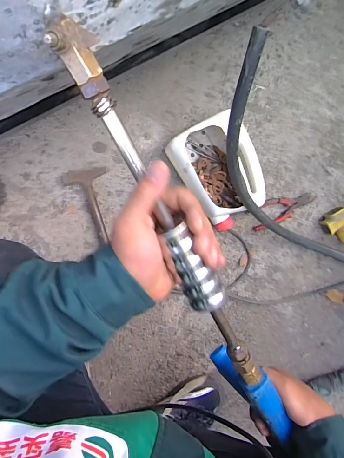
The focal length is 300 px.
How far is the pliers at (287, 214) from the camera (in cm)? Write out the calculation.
Opposite edges: (253, 230), (315, 195)
Actual size across the line of sight ≈ 17.4 cm
Size in pixels = √((315 − 253)² + (230 − 195)²) = 71 px
Depth = focal length × actual size ÷ size in pixels = 300 × 17.4 ÷ 71 = 73.5 cm
